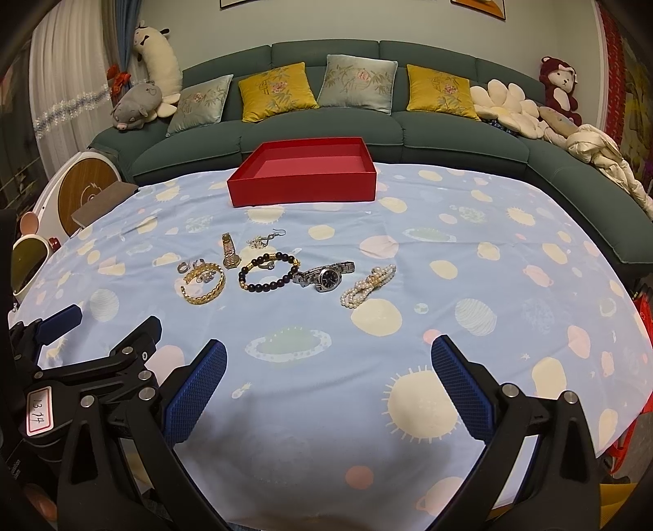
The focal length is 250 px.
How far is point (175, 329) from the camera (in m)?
0.223
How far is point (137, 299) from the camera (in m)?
0.252
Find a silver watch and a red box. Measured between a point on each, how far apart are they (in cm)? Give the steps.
Silver watch: pixel (327, 277), depth ≈ 25.9 cm
Red box: pixel (286, 163), depth ≈ 54.3 cm
Offset in the image plane ≈ 26.5 cm
Depth offset = 54.3 − 25.9 = 28.4 cm
Total distance = √(offset in the image plane² + depth offset²) = √(26.5² + 28.4²) = 38.8 cm
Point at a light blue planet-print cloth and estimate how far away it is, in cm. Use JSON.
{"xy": [329, 422], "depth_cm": 15.7}
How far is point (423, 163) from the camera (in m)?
0.968
